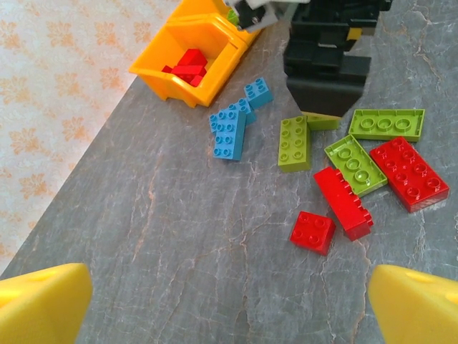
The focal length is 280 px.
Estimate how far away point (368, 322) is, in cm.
22.3
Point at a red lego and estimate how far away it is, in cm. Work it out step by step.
Position in the image: (413, 182)
Edge pixels: (386, 142), (431, 203)
Size in pixels = √((431 - 386)² + (203 - 142)²) = 76 px
Actual size ≈ 6.6 cm
Depth = focal length × actual size / size in pixels = 280 × 6.6 / 76 = 24.3 cm
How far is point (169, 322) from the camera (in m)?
0.311
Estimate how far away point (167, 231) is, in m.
0.378
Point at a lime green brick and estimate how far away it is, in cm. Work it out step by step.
Position in the image: (361, 172)
Edge pixels: (343, 175), (369, 156)
Size in pixels = √((369 - 343)² + (175 - 156)²) = 32 px
Actual size ≈ 3.1 cm
Depth = focal length × actual size / size in pixels = 280 × 3.1 / 32 = 27.1 cm
